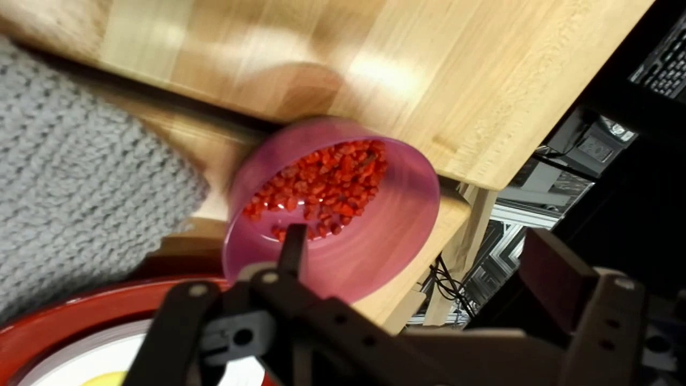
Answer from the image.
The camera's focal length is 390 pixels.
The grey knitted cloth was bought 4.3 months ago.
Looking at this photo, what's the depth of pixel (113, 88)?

About 173 mm

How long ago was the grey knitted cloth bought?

4.3 months ago

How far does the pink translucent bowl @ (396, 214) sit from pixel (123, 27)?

About 176 mm

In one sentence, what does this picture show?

A pink translucent bowl holding small red pieces sits on a wooden surface, seen past the dark fingers of a gripper.

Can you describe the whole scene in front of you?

A pink see-through bowl with many small red pieces in it is in the middle of a wooden work surface, with a grey knitted cloth to the left. Part of a red rim around something white and yellow shows at the lower left, and your dark gripper is at the bottom. On the right, beyond the edge of the wood, are cables, a patterned black and white surface and other dark equipment.

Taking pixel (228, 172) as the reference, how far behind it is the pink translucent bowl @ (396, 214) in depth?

About 45 mm

